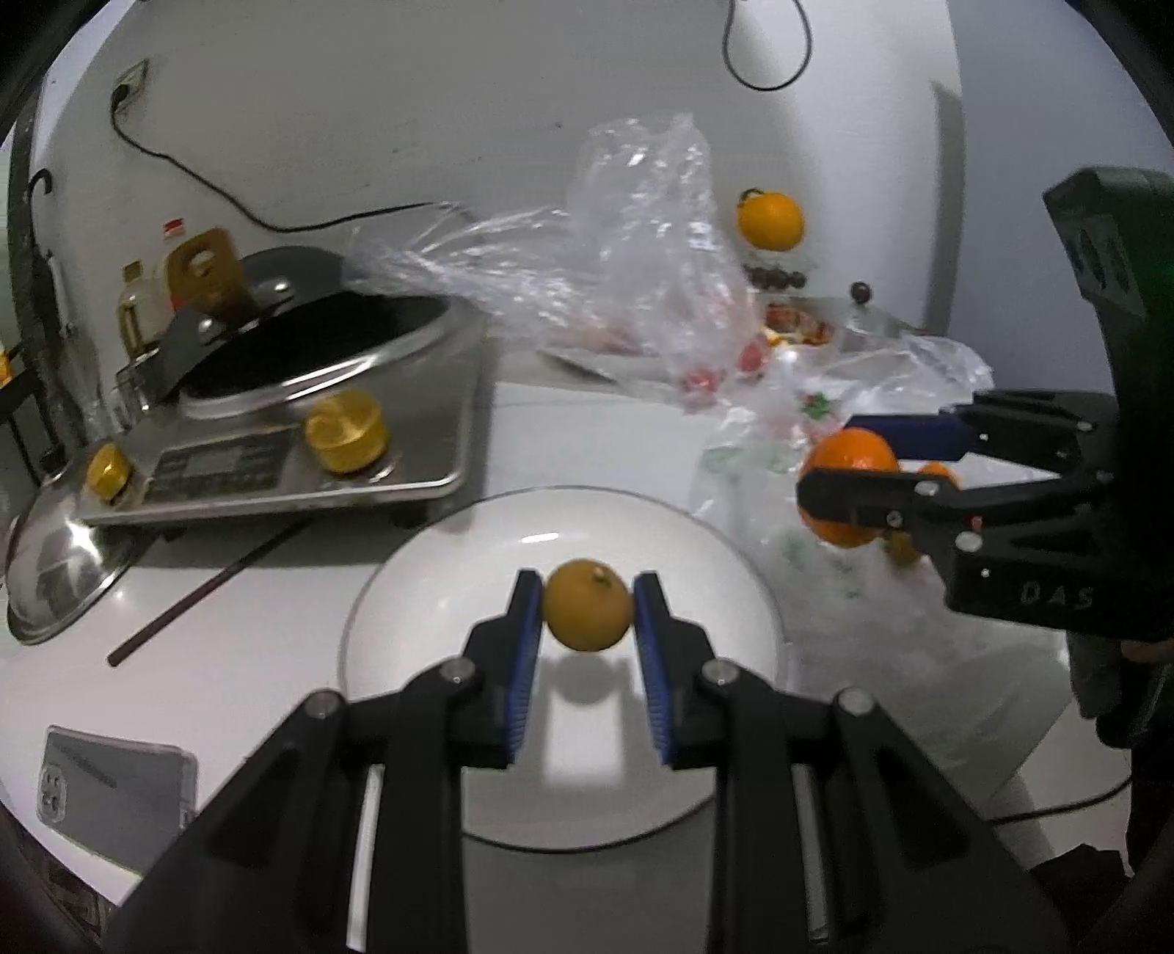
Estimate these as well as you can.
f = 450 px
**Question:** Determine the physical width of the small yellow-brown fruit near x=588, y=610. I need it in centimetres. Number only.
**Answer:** 2.3

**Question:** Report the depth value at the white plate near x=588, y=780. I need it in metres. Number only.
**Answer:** 0.133

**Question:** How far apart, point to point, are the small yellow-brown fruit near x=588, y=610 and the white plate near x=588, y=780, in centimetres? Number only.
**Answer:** 7.9

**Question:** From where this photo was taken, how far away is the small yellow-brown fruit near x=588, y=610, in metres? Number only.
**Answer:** 0.109

